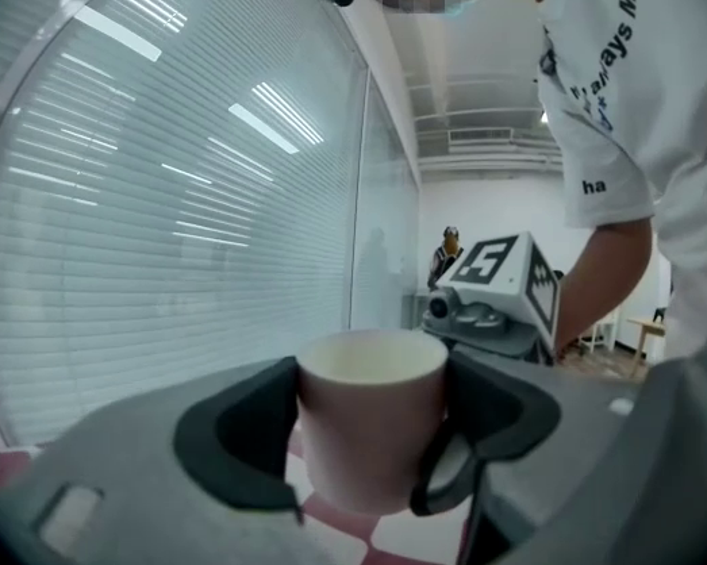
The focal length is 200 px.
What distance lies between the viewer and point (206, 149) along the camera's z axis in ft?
1.07

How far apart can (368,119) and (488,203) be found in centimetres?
286.1

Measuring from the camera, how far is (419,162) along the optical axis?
2904 mm

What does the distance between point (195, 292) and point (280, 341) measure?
29.4 centimetres

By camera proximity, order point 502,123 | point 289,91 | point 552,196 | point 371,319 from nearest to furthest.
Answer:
point 289,91 → point 371,319 → point 502,123 → point 552,196

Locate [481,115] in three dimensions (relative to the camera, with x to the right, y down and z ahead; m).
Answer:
(1.933, -2.484, 2.132)

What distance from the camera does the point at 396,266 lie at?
1859 millimetres

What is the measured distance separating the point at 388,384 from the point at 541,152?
162.52 inches

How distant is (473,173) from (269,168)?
148.98 inches

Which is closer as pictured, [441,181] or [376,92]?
[376,92]

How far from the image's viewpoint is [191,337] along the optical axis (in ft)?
1.16

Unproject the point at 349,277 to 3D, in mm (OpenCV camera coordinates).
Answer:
(-20, -23, 995)

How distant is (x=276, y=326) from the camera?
1.892 feet

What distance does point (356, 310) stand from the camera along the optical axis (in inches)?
42.93

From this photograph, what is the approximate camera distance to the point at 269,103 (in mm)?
439

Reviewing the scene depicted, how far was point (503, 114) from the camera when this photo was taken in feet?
6.52

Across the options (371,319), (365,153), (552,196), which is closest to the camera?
(365,153)

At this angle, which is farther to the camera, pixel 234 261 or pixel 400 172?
pixel 400 172

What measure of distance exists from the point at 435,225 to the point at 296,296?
3089mm

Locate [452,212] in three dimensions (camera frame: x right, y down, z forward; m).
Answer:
(1.656, -1.148, 3.064)

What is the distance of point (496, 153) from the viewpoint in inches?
93.57

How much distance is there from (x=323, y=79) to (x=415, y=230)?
2.47 m

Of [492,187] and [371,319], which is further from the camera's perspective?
[492,187]
